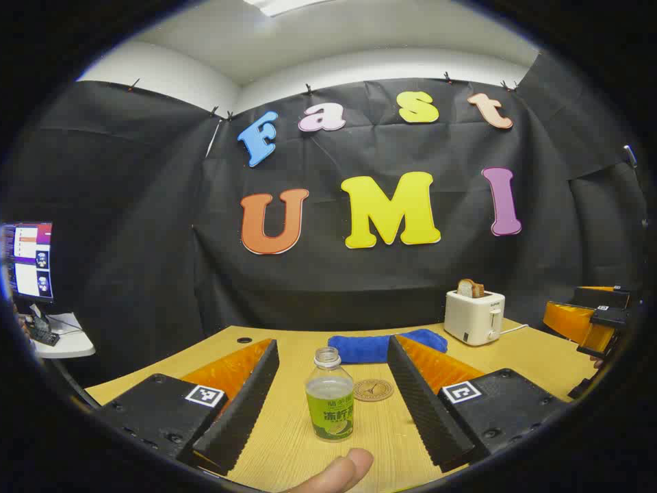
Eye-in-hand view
**Question:** How far off is pixel column 452, row 355 from whoever took this picture? I need it in mm. Just the number.
**Answer:** 428

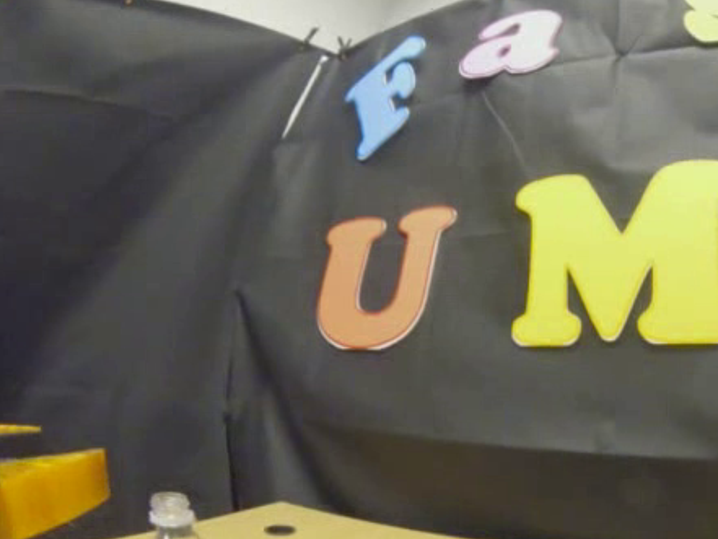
**Question:** How far off is pixel column 564, row 170 from whoever took this picture? I need it in mm. Just the number.
**Answer:** 805

